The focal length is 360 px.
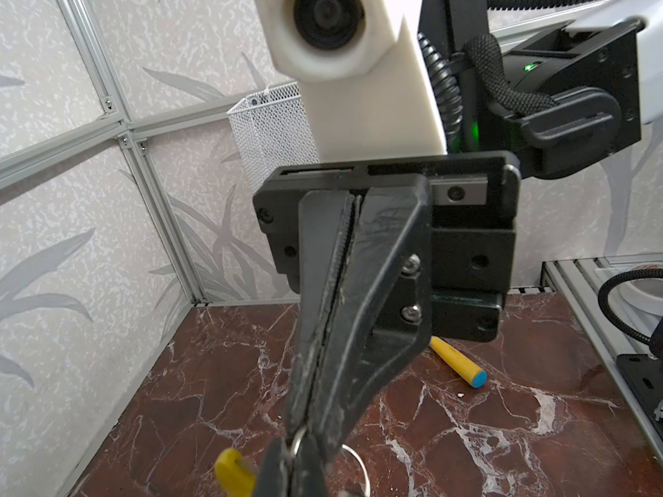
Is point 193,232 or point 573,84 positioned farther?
point 193,232

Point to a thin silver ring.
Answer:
[359, 484]

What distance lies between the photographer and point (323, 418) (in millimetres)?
92

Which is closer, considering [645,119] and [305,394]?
[305,394]

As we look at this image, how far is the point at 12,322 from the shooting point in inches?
17.67

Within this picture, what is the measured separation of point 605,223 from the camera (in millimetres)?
657

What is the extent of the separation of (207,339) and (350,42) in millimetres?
668

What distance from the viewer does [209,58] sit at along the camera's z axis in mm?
599

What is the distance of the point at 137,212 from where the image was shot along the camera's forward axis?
0.693m

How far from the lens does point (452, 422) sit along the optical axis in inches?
18.67

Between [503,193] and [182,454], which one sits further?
[182,454]

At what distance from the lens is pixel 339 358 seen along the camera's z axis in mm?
100

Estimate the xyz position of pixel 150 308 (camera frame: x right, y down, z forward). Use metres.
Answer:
(-0.380, 0.117, 0.709)

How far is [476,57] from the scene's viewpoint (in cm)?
19.2

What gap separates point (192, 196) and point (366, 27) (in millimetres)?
700

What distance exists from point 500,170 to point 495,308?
1.90 inches

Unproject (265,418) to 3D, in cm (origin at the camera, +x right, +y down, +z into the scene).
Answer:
(-10.1, 23.4, 51.8)

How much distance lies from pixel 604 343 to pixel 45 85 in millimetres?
895
